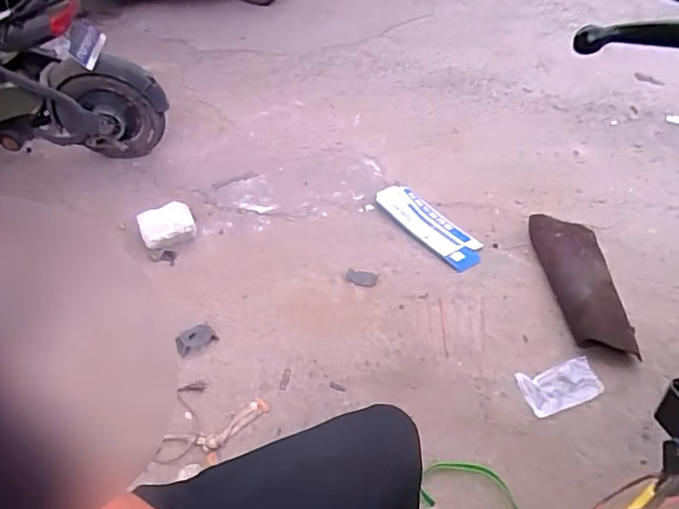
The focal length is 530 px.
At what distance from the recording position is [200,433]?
1.144 meters

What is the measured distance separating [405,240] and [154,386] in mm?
868

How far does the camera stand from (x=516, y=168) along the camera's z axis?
201.6cm

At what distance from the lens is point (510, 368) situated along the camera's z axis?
1.335 m

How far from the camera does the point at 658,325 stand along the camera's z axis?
1.457 m

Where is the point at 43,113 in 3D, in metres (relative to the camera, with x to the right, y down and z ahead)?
(-0.964, -0.460, 1.706)

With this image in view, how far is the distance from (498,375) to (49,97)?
1530 mm

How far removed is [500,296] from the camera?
5.003 feet

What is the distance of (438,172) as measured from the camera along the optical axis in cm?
201.0

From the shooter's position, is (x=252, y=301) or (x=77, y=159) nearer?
(x=252, y=301)

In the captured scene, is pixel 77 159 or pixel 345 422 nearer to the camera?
pixel 345 422

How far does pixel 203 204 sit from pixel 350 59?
1.233 meters

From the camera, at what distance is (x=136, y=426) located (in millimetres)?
1162

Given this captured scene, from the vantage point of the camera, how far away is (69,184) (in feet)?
5.760

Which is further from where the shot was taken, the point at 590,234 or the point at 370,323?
the point at 590,234

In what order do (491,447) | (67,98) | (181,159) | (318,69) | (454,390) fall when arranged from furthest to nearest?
(318,69) → (181,159) → (67,98) → (454,390) → (491,447)

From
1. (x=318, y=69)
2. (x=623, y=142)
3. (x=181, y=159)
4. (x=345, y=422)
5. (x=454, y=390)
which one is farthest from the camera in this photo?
(x=318, y=69)

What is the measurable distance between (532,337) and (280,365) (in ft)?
2.183

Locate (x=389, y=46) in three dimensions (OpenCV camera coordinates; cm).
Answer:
(23.0, -97.3, 261.4)

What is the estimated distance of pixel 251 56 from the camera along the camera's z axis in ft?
8.173

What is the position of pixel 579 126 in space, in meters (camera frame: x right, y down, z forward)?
(0.937, -0.497, 2.220)

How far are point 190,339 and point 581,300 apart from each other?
3.397ft

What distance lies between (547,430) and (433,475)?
11.80 inches
